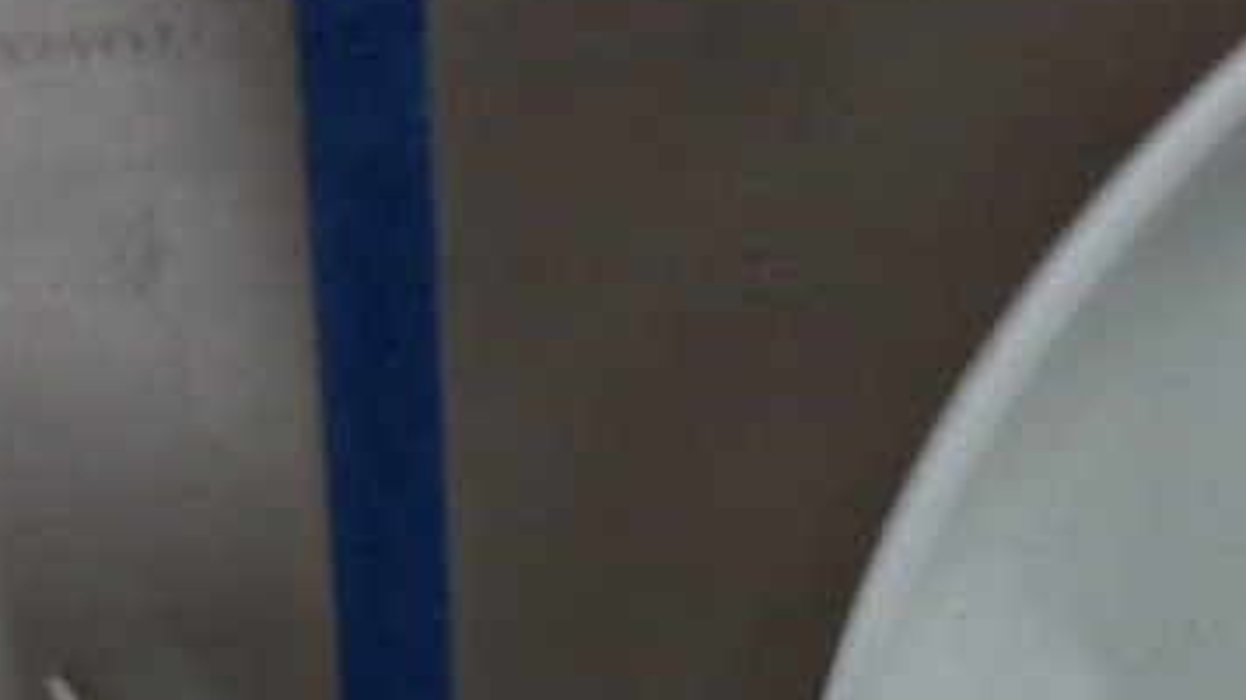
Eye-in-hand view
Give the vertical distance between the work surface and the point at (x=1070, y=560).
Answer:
1.6 cm
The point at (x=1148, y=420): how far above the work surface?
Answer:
1.6 cm
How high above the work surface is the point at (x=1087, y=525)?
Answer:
1.6 cm
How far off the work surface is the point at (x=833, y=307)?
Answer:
0.0 cm
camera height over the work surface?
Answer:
14.1 cm
